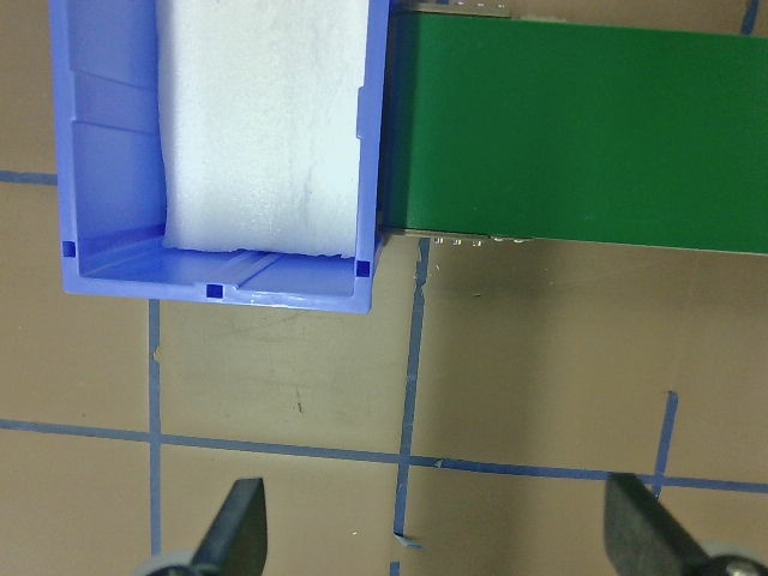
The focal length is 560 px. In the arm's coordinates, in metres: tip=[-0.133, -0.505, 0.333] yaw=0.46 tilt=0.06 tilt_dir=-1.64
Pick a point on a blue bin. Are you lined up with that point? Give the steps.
Blue bin: pixel (105, 39)
Going straight down, the gripper lands at: (414, 292)
Offset right in the picture: about -0.204 m
Offset up in the picture: about 0.194 m
Picture right, in the arm's axes = (cos(yaw), sin(yaw)) = (cos(0.46), sin(0.46)) = (0.896, 0.444)
Picture up, in the arm's axes = (-sin(yaw), cos(yaw)) = (-0.444, 0.896)
Move = offset right * picture right + offset up * picture up = -0.204 * (0.896, 0.444) + 0.194 * (-0.444, 0.896) = (-0.269, 0.083) m
Target = tip + move = (-0.133, -0.505) + (-0.269, 0.083) = (-0.402, -0.422) m
Length of the move = sqrt((-0.269)^2 + 0.083^2) = 0.282 m
Lined up (within 0.02 m)? 0.282 >= 0.02, so no
